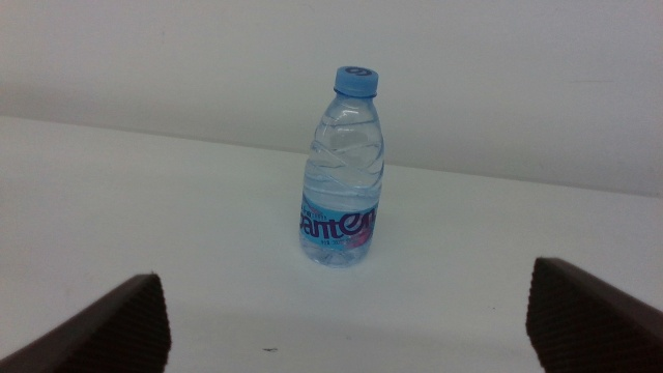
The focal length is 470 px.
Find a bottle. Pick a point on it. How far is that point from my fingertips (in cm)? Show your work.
Where the fingertips would meet: at (352, 315), depth ≈ 11.9 cm
Bottle: at (344, 169), depth ≈ 34.5 cm
Ahead = object depth − fingertip depth = 34.5 − 11.9 = 22.6 cm
Right of the fingertips ≈ 0.8 cm
Down from the fingertips ≈ -4.6 cm
Distance = √(ahead² + right² + down²) = √(22.6² + 0.8² + (-4.6)²) = 23.1 cm
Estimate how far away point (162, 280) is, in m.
0.368
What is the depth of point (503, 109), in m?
0.630
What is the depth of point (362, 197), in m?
0.355
